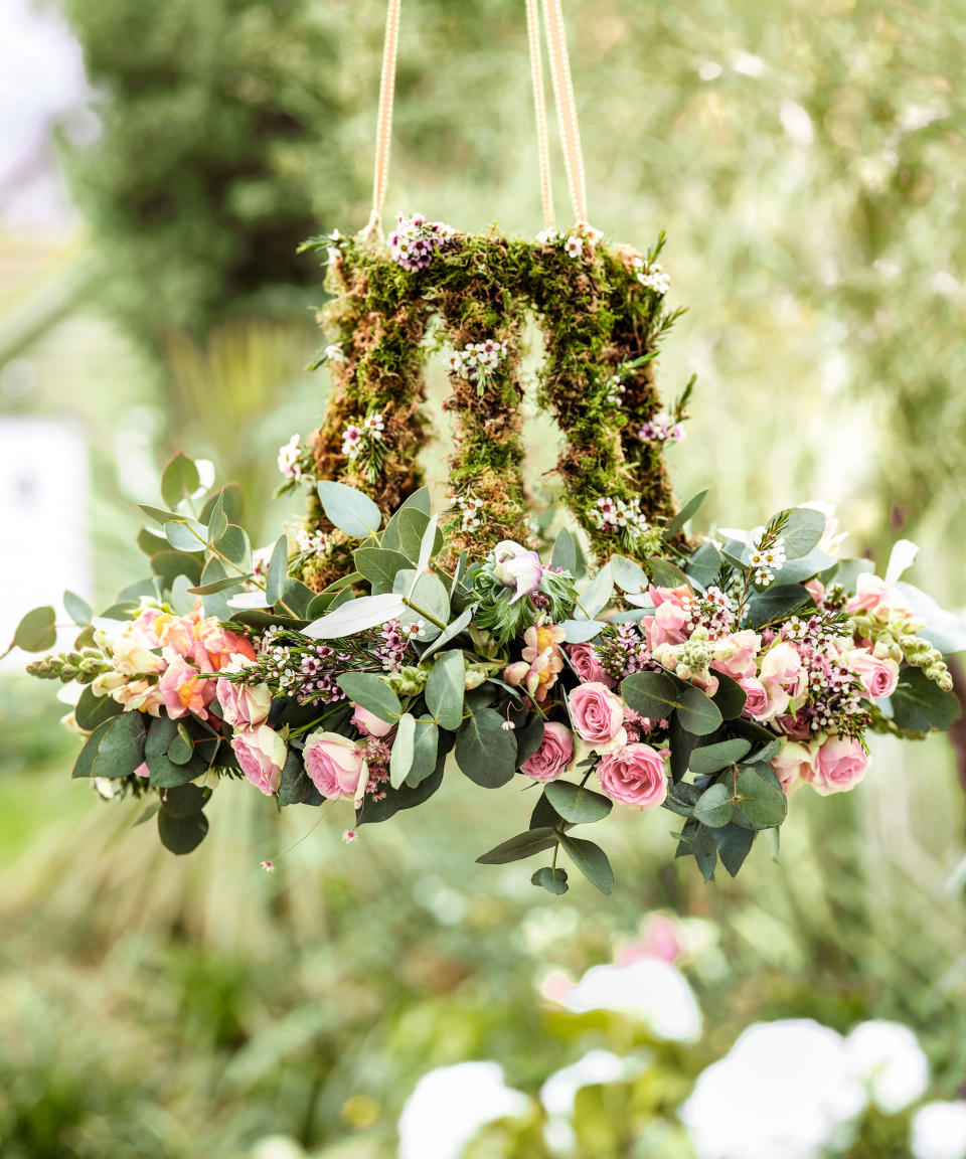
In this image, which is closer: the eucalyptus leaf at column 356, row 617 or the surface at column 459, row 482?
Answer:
The eucalyptus leaf at column 356, row 617.
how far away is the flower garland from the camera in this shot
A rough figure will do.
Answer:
About 39 in.
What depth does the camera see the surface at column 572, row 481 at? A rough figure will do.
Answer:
About 43 in.
